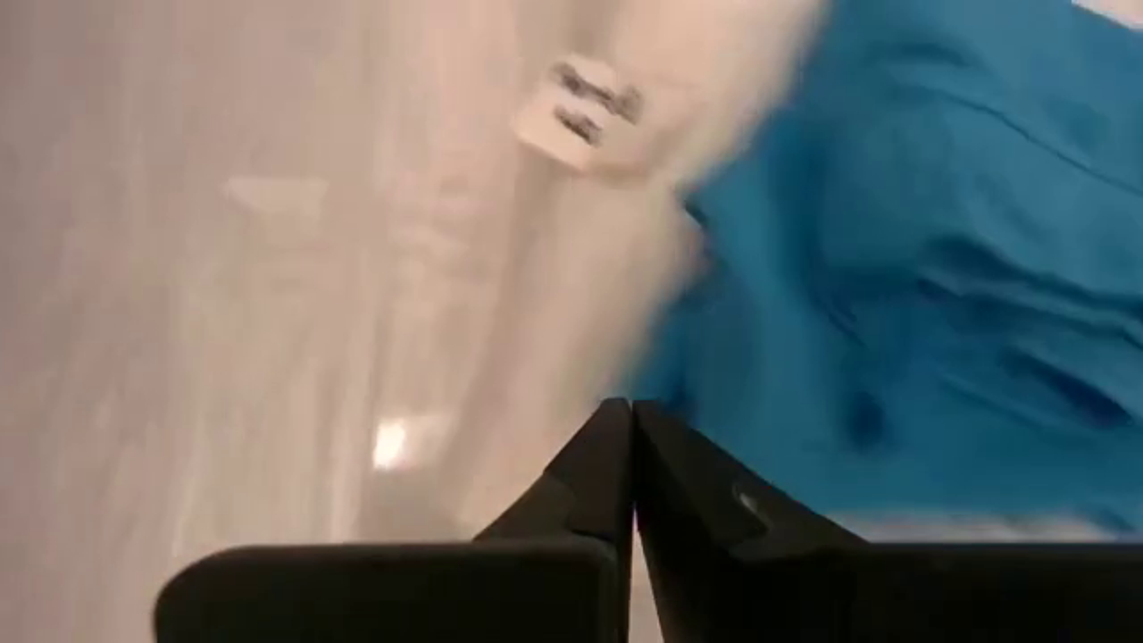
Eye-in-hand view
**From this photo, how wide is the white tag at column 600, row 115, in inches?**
2.2in

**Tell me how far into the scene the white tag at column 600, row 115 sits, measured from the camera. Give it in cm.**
22.7cm

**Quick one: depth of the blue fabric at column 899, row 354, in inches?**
7.8in

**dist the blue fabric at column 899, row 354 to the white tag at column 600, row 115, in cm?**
14.0cm

